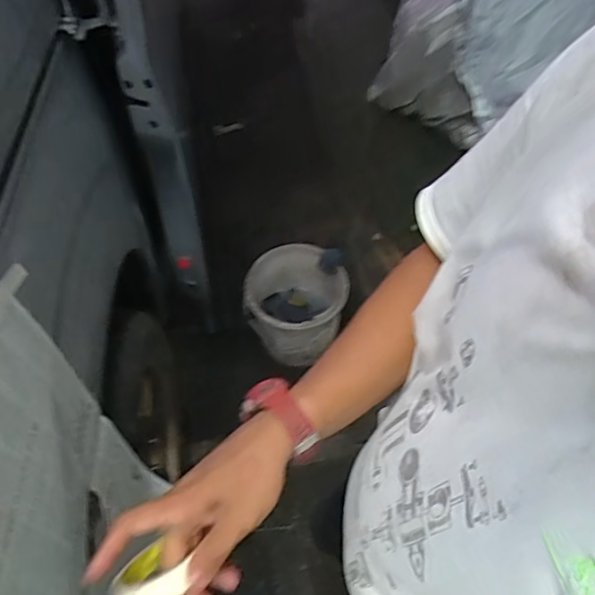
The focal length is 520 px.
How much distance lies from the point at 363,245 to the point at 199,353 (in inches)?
40.71

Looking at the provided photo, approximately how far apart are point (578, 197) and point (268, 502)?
0.31 meters

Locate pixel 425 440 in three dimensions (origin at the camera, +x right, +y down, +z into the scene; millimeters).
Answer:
(87, 98, 354)

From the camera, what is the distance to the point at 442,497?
0.31 meters

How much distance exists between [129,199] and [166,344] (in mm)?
350

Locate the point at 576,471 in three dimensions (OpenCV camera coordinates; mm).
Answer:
(118, 73, 219)

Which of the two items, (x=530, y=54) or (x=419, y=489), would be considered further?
(x=530, y=54)

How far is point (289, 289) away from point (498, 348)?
56.08 inches

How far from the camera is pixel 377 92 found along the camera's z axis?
2.45 metres

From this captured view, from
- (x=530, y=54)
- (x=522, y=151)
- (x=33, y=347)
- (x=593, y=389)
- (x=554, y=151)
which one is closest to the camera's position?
(x=593, y=389)

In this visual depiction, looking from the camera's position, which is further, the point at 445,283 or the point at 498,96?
the point at 498,96

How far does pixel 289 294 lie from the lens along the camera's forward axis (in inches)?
67.16

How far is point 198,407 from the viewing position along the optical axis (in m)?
1.37

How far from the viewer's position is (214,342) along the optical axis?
4.720 ft

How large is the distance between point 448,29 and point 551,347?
2384 mm

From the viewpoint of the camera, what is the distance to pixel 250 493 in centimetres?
40.8

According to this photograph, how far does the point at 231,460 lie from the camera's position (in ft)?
1.35

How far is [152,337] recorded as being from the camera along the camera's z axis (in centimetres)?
117.3

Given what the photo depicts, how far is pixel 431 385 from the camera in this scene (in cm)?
37.7

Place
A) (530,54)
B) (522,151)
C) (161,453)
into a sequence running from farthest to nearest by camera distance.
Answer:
(530,54) → (161,453) → (522,151)

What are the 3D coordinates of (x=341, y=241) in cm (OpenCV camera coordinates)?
(18.2, -22.9, 213.1)

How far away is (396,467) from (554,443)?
0.17 metres

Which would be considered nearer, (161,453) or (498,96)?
(161,453)
